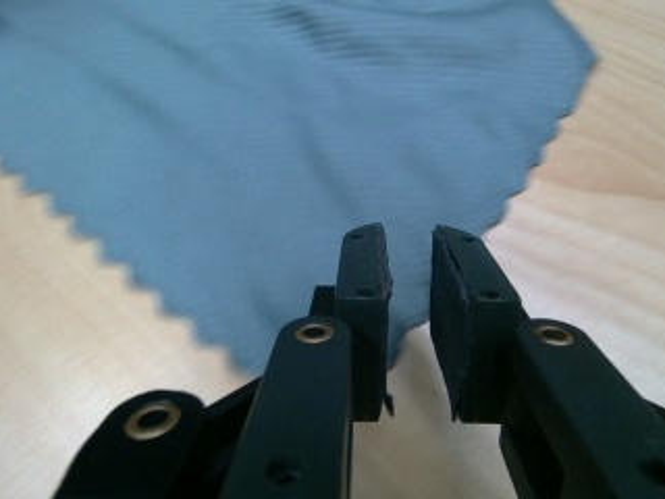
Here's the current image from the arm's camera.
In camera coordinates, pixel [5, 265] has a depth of 14 cm.
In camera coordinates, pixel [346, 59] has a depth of 17 cm.
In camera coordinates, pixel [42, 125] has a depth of 16 cm.
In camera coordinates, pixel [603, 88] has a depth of 16 cm.
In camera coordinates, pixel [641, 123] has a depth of 15 cm.
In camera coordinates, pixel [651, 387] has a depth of 11 cm.
